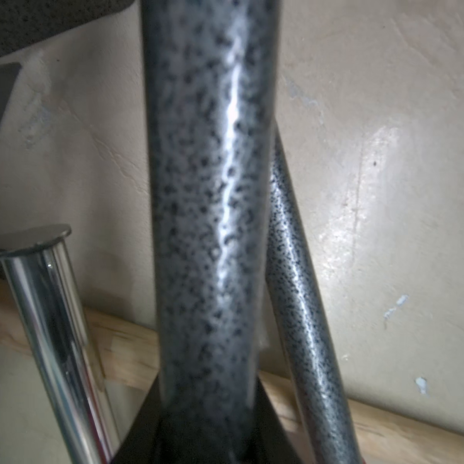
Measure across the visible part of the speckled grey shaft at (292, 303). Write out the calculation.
True span ≈ 2.2 cm
Opposite edges: (274, 308), (320, 296)
Span in pixels = √((320 − 274)² + (308 − 296)²) = 48 px
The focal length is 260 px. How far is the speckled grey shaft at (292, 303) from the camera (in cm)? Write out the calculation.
Distance = focal length × true span / span in pixels = 260 × 2.2 / 48 = 11.9 cm
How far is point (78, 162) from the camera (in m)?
0.137
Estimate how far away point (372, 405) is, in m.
0.155
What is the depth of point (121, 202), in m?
0.139
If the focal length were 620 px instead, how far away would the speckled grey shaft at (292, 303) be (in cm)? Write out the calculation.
Distance = focal length × true span / span in pixels = 620 × 2.2 / 48 = 28.4 cm
